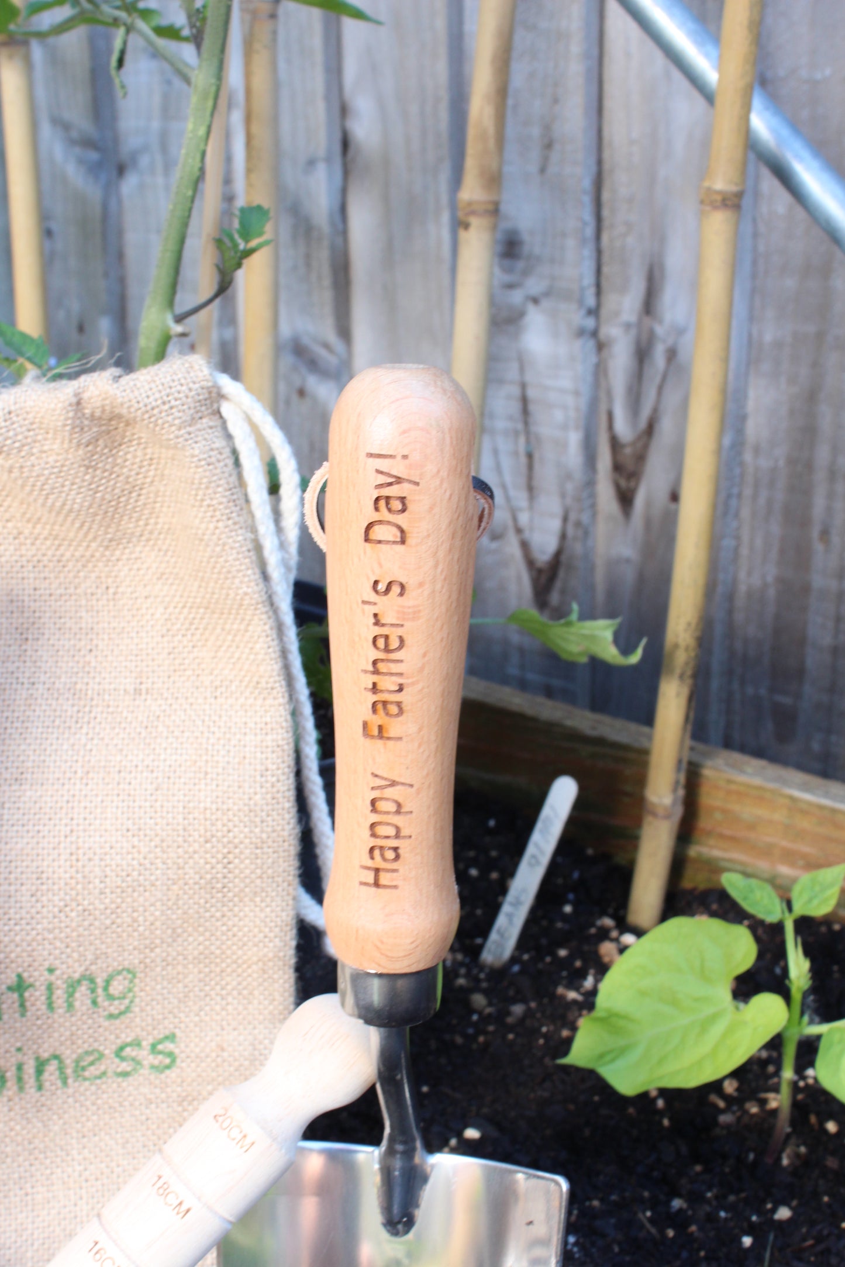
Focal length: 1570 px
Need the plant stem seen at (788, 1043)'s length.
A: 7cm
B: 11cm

A

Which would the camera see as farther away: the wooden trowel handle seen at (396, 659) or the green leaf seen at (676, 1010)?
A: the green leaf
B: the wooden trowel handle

A

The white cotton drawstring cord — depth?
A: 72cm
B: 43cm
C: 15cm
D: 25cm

B

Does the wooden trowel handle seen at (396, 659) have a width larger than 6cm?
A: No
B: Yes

A

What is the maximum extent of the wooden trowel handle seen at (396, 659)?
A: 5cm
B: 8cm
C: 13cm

C

